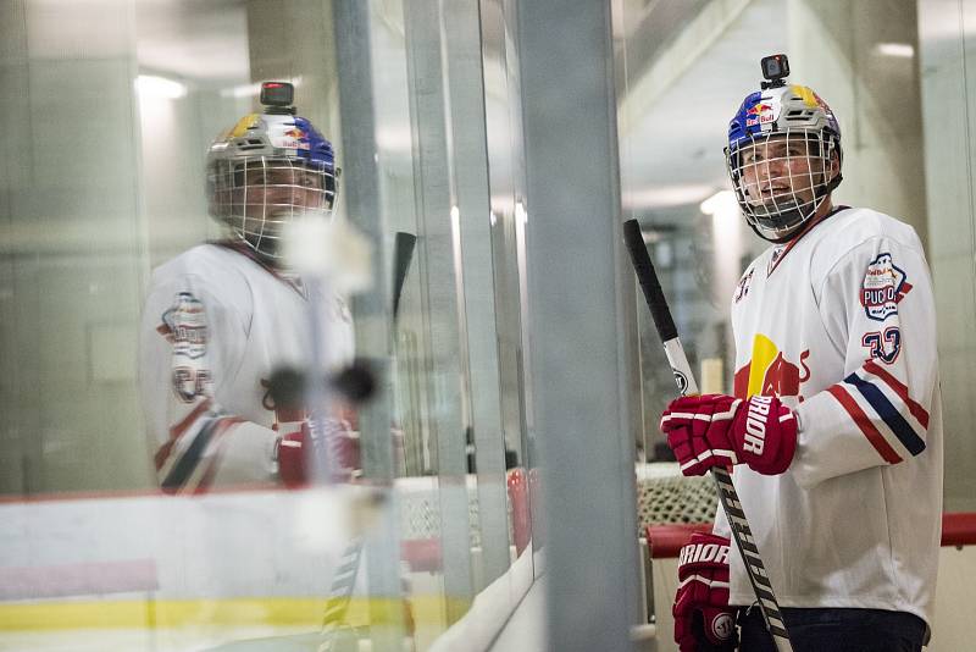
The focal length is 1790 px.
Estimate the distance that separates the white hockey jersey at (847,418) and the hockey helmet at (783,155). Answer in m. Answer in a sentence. My estimate is 0.79 m.
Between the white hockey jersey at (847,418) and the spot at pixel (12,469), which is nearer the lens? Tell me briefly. The spot at pixel (12,469), it seems.
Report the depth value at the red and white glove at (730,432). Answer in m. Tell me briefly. Somewhere near 3.65 m.
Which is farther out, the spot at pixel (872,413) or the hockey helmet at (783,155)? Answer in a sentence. It would be the hockey helmet at (783,155).
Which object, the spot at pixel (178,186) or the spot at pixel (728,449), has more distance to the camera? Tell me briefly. Looks like the spot at pixel (728,449).
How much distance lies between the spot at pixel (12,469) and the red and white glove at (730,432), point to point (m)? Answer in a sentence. My estimate is 1.91 m.
